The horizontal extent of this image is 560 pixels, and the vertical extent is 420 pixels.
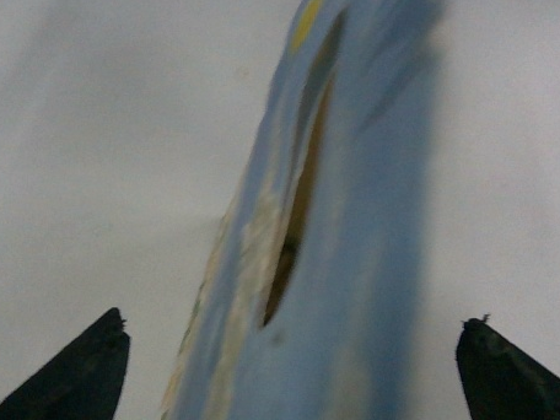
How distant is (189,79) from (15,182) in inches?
4.08

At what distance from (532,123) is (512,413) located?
0.232 meters

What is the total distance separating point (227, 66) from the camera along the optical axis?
0.272 m

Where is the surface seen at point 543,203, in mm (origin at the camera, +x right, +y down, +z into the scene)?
(132, -3, 255)

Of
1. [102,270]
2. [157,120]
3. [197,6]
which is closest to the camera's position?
[102,270]

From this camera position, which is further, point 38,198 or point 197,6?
point 197,6

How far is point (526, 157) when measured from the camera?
26.6 centimetres

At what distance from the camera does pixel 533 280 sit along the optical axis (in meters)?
0.264

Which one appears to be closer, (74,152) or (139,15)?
(74,152)

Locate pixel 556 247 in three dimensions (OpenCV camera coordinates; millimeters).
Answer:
(134, 18, 247)

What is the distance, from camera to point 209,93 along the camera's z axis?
0.854 feet

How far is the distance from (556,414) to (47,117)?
239 mm

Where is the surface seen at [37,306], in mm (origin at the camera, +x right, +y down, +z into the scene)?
(-97, 39, 191)

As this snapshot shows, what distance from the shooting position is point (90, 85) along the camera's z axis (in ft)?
0.829

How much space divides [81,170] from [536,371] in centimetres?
20.1

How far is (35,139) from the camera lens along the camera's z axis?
0.231 meters

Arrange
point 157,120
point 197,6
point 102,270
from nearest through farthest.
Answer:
point 102,270, point 157,120, point 197,6

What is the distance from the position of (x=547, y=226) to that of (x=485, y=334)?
0.595 ft

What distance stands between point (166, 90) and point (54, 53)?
0.067 meters

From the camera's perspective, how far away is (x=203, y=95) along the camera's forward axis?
0.850ft

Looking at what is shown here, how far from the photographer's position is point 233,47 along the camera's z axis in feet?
0.921

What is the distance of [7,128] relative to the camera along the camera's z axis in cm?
23.2

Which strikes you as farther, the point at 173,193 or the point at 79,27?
the point at 79,27
